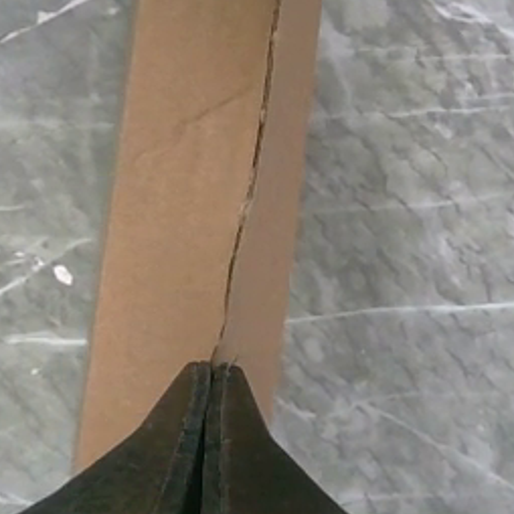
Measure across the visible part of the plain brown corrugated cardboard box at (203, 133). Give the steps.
Real size ≈ 3.8 cm
Edges: (123, 124), (301, 146)
Apparent size = sqrt((301 - 123)^2 + (146 - 124)^2) = 179 px
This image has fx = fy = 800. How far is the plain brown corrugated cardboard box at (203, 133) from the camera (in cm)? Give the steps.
Distance from the camera = focal length * real size / apparent size = 800 * 3.8 / 179 = 17.0 cm
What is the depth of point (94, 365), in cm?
16.5
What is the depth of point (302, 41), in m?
0.164
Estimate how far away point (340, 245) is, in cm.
30.0
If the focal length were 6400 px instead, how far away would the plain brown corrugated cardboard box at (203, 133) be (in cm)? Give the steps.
Distance from the camera = focal length * real size / apparent size = 6400 * 3.8 / 179 = 135.9 cm
